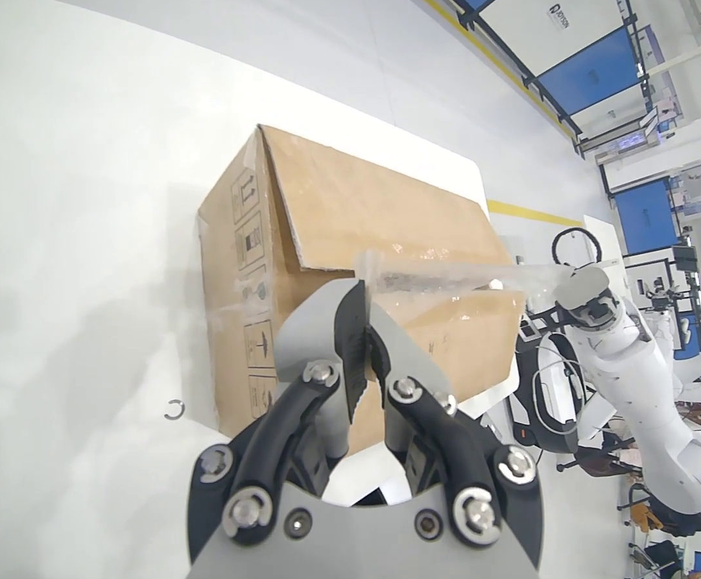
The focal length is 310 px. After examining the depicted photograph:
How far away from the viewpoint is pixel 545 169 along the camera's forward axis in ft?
10.973

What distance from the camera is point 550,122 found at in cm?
380.4

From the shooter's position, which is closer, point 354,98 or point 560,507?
point 354,98

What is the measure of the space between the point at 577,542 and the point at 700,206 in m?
5.337

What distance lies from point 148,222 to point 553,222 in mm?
3863

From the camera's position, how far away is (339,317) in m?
0.109

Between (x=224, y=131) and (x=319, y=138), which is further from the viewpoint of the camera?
(x=319, y=138)

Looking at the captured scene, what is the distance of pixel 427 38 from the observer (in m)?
2.134

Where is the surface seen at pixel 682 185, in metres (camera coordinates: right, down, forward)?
(5.291, -1.690, 4.417)

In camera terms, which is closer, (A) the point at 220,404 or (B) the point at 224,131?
(A) the point at 220,404

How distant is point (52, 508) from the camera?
22.4 centimetres

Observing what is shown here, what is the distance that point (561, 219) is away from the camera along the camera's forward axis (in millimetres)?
3447

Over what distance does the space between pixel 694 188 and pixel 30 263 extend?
23.402 feet

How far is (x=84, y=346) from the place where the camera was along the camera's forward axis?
0.260 meters

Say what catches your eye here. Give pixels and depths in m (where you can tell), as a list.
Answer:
- clear tape strip (441, 276)
- small C-shaped clip (174, 409): 0.291 m

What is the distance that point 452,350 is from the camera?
286mm

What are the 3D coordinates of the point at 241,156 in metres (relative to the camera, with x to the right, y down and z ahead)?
(-0.084, -0.102, 0.243)

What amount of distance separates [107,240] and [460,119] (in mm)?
2497
